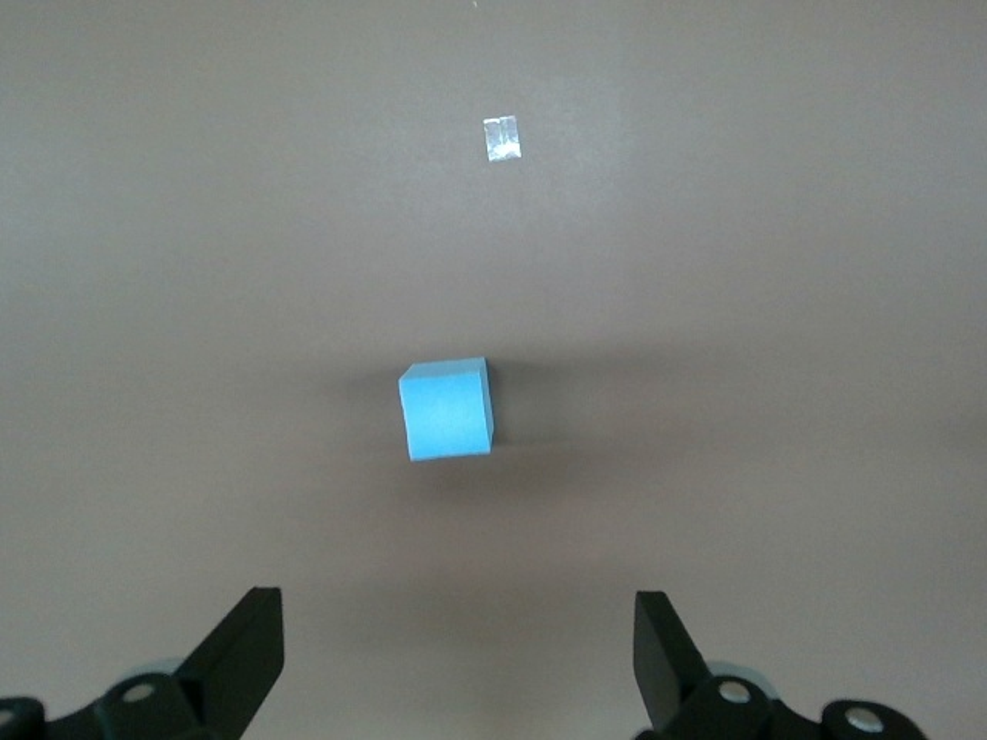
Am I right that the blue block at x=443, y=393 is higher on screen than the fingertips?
Yes.
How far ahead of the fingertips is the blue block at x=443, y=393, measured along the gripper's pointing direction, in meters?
0.252 m from the fingertips.
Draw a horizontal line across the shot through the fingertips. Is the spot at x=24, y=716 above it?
No.
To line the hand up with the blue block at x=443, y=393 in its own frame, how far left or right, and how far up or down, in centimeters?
You'd move 2.8 cm to the left and 2.8 cm up.
